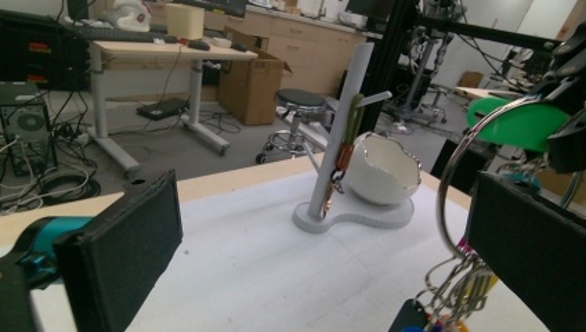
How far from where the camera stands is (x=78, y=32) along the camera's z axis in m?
1.205

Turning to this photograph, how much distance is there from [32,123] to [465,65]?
186.21 inches

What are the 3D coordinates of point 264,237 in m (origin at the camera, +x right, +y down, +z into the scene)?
(-0.037, 0.099, 0.405)

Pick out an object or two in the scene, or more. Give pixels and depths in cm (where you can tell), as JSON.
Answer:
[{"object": "white bowl", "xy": [383, 169]}, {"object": "upright post", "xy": [342, 130], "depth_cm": 38.0}, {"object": "white stand", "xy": [360, 215], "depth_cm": 47.6}, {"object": "ring", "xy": [448, 172]}]

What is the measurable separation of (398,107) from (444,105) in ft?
3.990

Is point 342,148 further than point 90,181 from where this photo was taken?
No

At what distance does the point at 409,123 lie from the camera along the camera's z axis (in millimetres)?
3633

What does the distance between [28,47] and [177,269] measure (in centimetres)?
254.9

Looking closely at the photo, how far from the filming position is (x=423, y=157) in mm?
2710

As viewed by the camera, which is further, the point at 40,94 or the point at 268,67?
the point at 268,67

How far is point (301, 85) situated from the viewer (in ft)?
10.721

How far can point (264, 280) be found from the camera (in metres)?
0.343

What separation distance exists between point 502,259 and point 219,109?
266.0 cm

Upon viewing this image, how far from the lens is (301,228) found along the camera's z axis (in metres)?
0.435

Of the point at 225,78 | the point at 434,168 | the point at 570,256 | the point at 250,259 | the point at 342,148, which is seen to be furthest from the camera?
the point at 225,78

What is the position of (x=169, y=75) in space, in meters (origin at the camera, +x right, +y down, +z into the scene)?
(-0.764, -0.554, 1.858)

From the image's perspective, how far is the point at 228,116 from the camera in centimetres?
249.9

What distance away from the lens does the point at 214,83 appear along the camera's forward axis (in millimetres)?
2646
